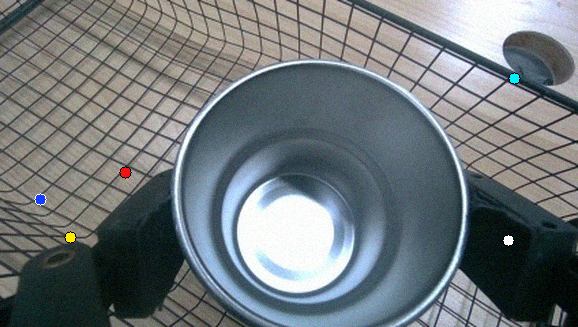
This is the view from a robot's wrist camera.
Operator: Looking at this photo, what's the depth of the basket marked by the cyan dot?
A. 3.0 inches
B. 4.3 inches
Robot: B. 4.3 inches
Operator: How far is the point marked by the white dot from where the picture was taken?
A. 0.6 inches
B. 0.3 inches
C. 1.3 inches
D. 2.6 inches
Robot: D. 2.6 inches
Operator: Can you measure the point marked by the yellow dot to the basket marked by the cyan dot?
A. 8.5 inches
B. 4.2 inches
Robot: A. 8.5 inches
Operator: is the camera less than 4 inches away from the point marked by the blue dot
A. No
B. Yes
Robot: A. No
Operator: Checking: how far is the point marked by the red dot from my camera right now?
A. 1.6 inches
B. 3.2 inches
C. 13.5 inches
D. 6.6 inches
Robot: D. 6.6 inches
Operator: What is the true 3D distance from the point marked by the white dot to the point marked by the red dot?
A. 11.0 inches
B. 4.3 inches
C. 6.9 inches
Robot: C. 6.9 inches
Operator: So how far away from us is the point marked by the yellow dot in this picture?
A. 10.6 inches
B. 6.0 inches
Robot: B. 6.0 inches
